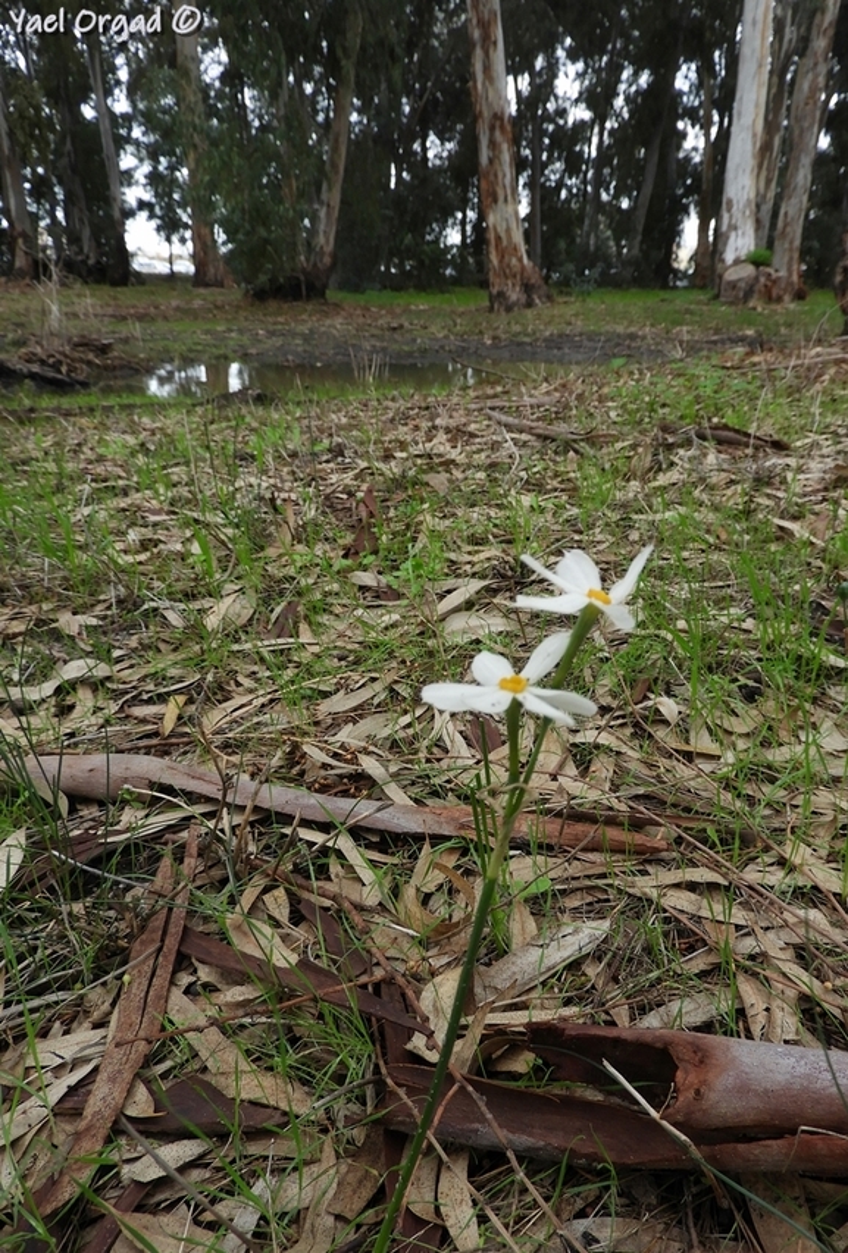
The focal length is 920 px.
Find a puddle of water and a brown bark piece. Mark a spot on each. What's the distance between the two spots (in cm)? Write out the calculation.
Puddle of water: at (299, 376), depth: about 279.8 cm
Brown bark piece: at (315, 805), depth: about 67.5 cm
Difference in the image plane: about 94.2 cm
Depth difference = 279.8 - 67.5 = 212.3 cm
Total distance = sqrt(difference in the image plane^2 + depth difference^2) = sqrt(94.2^2 + 212.3^2) = 232.3 cm
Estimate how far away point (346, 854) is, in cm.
64.4
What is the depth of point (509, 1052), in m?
0.516
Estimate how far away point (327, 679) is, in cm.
84.6
